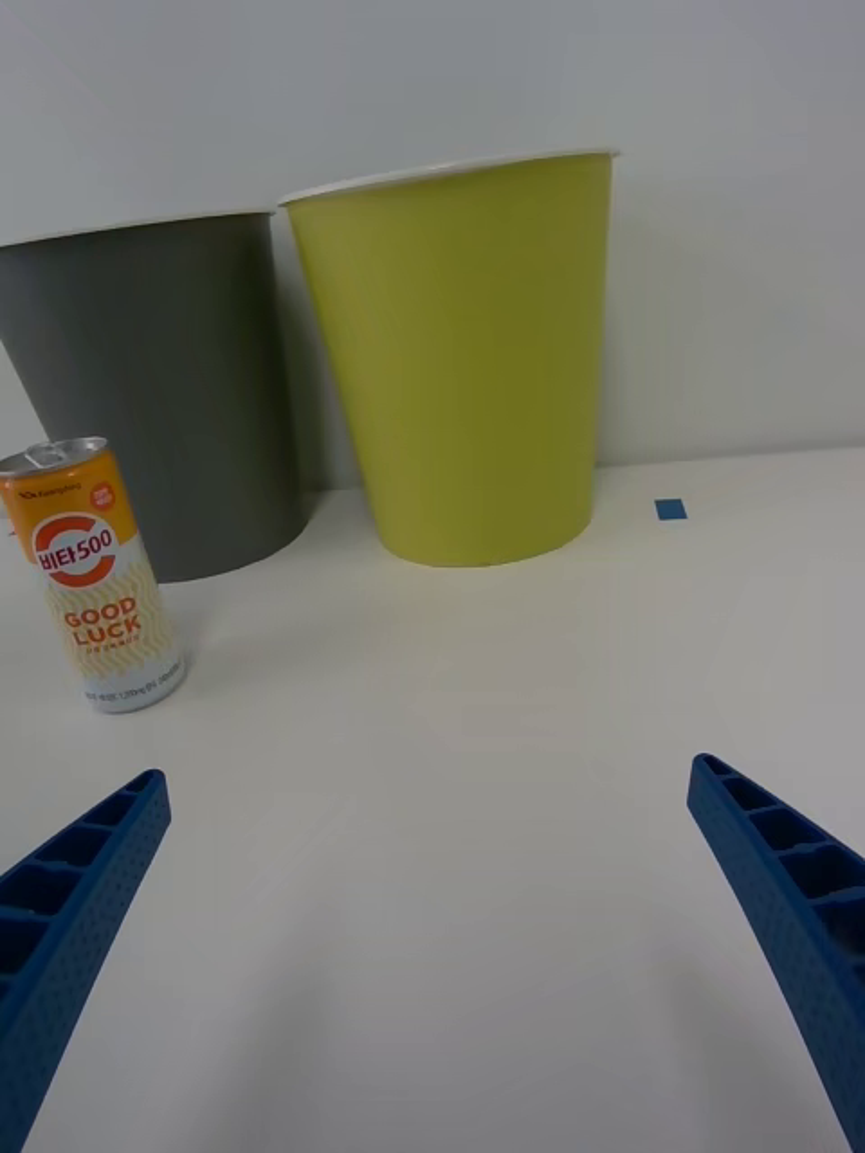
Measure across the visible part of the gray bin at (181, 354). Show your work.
True span ≈ 23.2 cm
Opposite edges: (129, 226), (168, 581)
Span in the image = √((168 − 129)² + (581 − 226)²) = 357 px
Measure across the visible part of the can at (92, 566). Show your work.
True span ≈ 14.0 cm
Opposite edges: (45, 441), (144, 705)
Span in the image = √((144 − 45)² + (705 − 441)²) = 282 px
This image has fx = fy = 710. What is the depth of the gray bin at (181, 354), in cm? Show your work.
Distance from the camera = focal length × true span ÷ span in the image = 710 × 23.2 ÷ 357 = 46.1 cm
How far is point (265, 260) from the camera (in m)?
0.47
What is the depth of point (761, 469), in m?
0.55
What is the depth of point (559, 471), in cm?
45.0
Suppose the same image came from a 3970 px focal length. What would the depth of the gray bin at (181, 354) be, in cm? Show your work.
Distance from the camera = focal length × true span ÷ span in the image = 3970 × 23.2 ÷ 357 = 258.0 cm
